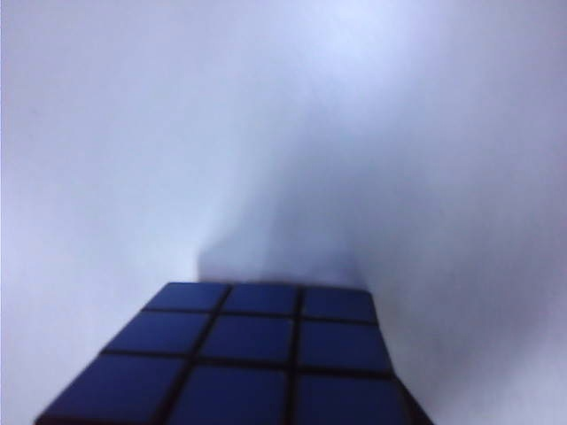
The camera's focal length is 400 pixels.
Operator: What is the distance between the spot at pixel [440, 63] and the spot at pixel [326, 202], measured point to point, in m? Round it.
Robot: 0.04
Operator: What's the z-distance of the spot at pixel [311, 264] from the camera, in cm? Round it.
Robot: 12
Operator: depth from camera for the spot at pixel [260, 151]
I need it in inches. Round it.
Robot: 4
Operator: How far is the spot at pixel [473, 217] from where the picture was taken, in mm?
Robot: 103
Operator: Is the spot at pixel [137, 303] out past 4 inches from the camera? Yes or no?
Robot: yes
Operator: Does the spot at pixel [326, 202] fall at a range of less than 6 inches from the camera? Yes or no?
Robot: yes
